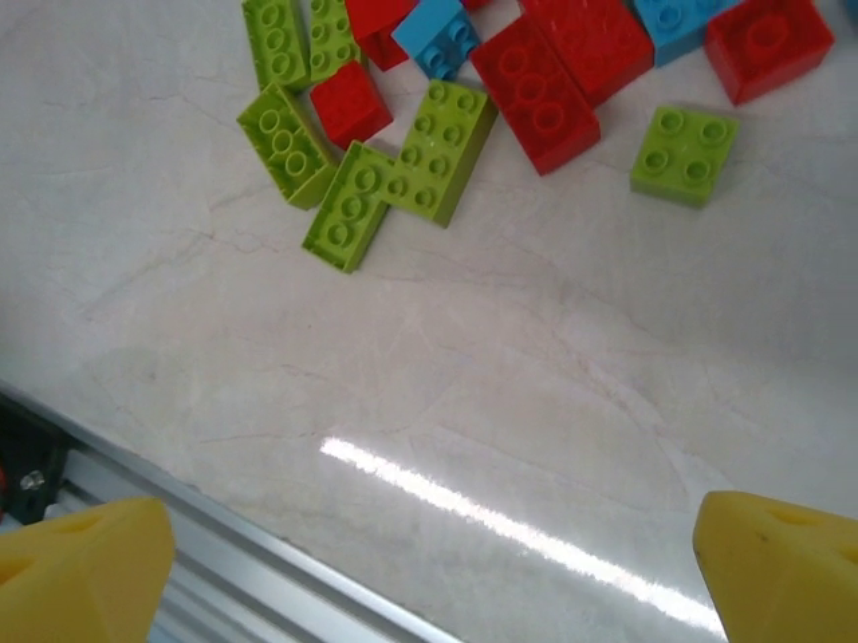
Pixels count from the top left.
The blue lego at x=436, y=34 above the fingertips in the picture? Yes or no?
Yes
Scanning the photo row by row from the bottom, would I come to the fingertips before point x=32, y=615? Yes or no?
No
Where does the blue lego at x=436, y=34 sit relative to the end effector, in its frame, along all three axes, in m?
Right 0.004 m, up 0.086 m, forward 0.207 m
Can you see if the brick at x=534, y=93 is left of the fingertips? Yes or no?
No
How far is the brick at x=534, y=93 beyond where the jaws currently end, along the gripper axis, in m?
0.188 m
